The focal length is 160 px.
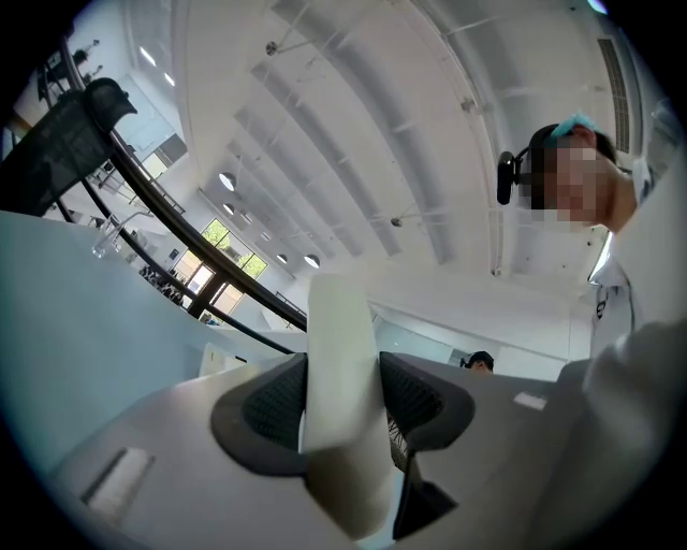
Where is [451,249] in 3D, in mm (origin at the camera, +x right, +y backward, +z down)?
(2369, -3158, -536)

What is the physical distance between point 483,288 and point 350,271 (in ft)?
12.82

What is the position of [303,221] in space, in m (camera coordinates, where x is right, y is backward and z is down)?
(-1.462, -5.705, -1.922)

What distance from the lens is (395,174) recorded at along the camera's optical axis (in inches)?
102.17

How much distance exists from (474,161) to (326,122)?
271.5cm

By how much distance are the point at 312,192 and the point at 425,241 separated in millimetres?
3412

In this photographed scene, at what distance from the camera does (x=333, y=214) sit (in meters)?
4.84

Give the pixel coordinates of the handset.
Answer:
[341,365]

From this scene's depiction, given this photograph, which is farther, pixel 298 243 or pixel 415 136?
pixel 298 243

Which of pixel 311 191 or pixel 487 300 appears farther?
pixel 311 191

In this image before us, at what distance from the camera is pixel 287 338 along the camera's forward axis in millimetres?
2402

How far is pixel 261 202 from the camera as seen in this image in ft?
19.37

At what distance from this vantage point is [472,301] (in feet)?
8.80

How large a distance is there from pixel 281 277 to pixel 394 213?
6729mm

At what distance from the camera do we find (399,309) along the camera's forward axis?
3.66 meters

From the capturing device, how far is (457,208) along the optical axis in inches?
93.18

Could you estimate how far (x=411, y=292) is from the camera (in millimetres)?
3716
